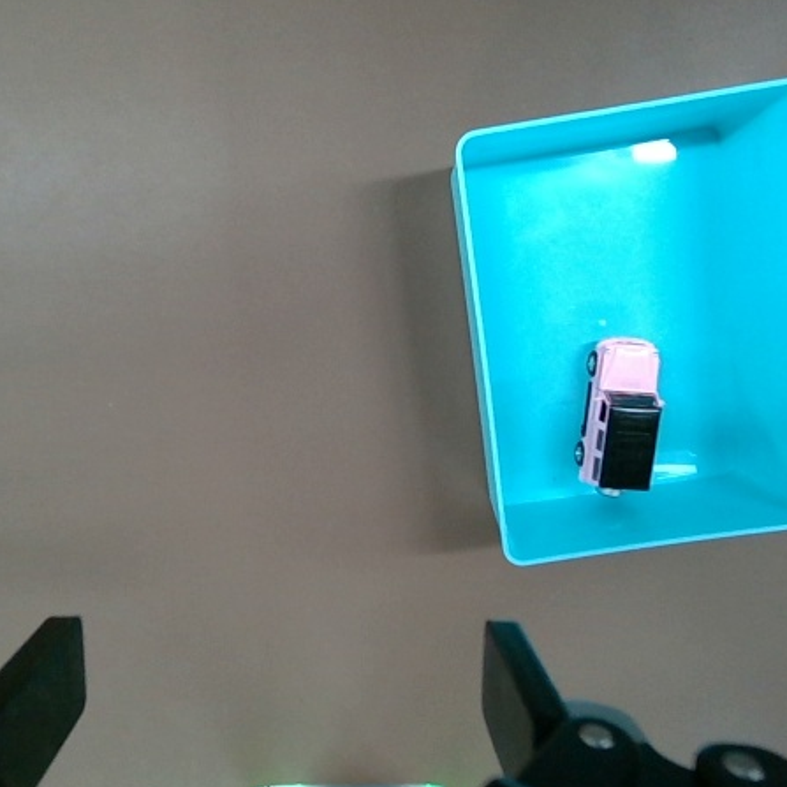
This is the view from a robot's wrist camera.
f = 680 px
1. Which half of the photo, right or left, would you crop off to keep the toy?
left
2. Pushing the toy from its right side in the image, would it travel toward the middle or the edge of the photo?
the middle
